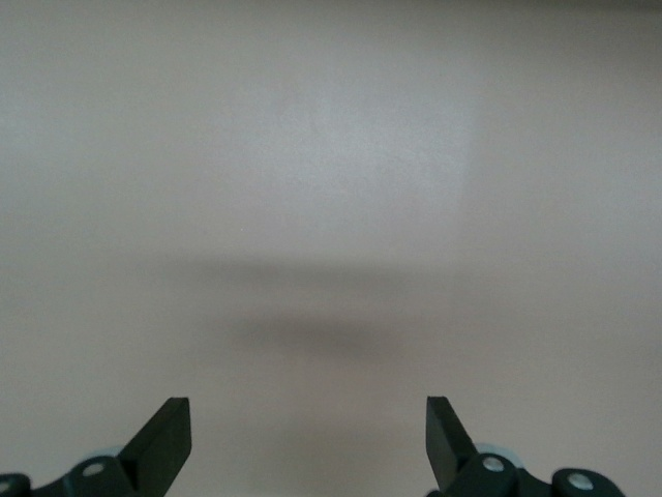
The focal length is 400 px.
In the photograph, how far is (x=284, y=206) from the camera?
51.3cm

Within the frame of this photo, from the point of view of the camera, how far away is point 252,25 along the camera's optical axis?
19.13 inches

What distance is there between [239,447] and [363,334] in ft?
0.76

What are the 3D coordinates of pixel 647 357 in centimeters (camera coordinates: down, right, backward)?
(14.2, 42.4, -53.9)

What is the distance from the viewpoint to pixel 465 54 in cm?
49.2

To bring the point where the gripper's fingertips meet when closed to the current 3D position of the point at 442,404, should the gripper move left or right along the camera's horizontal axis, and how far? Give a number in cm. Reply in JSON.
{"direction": "right", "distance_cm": 4.8}

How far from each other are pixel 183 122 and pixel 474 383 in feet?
1.67

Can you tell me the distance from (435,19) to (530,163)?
214mm

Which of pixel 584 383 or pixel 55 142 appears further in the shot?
pixel 584 383

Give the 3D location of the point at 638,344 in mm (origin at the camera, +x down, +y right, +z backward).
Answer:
(123, 411, -537)

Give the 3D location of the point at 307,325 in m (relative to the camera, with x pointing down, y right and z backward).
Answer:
(0.096, -0.035, -0.530)

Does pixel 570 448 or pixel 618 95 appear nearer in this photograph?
pixel 618 95

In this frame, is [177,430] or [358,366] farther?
[358,366]

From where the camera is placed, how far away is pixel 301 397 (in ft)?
1.77

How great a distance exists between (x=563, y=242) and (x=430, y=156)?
20.8 cm

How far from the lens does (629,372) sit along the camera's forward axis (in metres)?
0.54

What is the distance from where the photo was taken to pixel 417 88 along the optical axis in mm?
497

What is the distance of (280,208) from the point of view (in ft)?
1.68

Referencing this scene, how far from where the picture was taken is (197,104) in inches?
19.55

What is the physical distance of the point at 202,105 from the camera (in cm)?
49.7

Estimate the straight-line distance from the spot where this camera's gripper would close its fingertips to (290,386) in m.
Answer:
0.40

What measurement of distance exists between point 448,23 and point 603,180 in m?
0.28

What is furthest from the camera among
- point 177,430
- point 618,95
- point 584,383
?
point 584,383

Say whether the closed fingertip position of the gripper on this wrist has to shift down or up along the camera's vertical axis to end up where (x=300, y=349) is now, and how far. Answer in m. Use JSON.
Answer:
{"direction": "down", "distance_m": 0.066}

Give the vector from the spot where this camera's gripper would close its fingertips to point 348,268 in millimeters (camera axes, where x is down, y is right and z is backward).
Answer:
(-42, 28, -358)

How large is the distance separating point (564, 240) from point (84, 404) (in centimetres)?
67.7

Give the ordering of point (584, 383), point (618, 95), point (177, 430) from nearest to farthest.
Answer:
point (177, 430) < point (618, 95) < point (584, 383)
